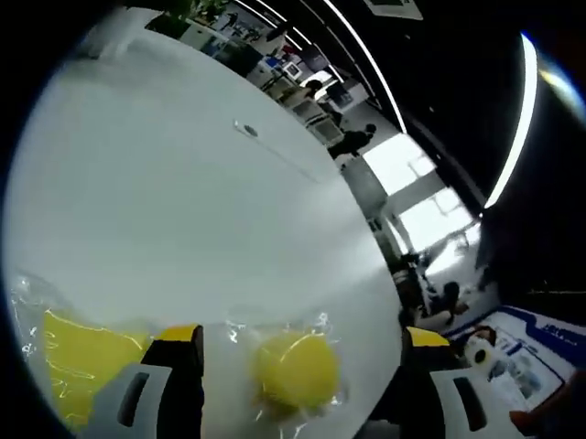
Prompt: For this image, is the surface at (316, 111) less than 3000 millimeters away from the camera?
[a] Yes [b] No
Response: a

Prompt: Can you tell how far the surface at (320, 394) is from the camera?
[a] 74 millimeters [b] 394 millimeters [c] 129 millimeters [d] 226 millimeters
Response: c

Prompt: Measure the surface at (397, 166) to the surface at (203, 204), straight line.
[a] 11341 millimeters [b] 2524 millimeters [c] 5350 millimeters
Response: c

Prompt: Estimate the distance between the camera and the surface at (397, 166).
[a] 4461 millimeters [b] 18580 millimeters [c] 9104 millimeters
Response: a

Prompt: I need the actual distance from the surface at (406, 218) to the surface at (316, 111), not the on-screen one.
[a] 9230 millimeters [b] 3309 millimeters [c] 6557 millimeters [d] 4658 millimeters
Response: b

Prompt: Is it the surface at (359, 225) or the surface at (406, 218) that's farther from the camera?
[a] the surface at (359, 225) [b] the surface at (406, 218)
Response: b

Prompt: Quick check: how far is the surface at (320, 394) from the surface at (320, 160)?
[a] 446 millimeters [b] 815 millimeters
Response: b

